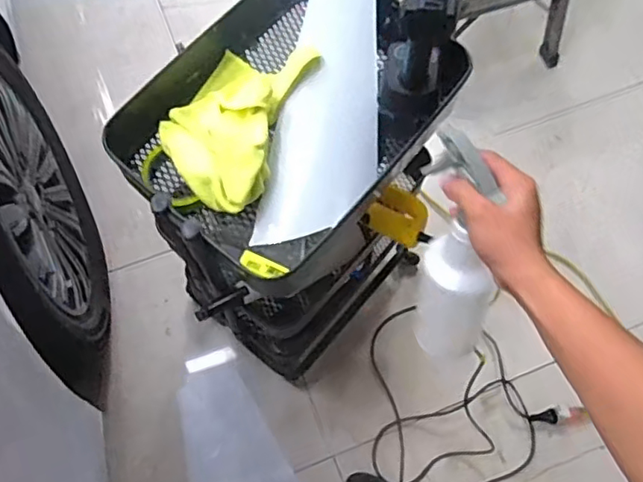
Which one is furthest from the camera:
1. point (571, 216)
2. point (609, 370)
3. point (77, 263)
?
point (571, 216)

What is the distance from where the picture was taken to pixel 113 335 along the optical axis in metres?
1.363

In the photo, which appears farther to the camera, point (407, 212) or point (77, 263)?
point (77, 263)

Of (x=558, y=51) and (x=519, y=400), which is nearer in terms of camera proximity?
(x=519, y=400)

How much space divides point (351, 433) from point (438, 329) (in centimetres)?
69.9

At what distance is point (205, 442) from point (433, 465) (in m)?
0.508

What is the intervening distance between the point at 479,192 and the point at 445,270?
0.122 m

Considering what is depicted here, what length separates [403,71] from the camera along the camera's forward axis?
0.722 metres

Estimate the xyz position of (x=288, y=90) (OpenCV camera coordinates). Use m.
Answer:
(-0.045, -0.205, 0.799)

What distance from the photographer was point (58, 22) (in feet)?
5.472

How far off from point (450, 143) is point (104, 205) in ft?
3.960

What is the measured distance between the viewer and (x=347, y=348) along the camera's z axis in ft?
4.430

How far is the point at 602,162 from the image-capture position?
1596 millimetres

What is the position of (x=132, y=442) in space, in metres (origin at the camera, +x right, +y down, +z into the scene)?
(-0.417, 0.443, 1.292)

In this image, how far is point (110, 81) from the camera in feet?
5.648

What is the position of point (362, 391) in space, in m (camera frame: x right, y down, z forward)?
(0.092, 0.342, 1.332)

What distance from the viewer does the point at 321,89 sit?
794mm

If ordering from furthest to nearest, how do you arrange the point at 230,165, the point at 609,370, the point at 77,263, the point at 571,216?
the point at 571,216 > the point at 77,263 > the point at 230,165 > the point at 609,370

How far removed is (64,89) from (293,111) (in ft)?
3.710

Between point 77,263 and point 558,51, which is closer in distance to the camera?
point 77,263

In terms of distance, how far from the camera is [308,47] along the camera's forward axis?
79.8 cm

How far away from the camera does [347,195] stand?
771 millimetres

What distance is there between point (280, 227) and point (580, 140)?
3.806ft
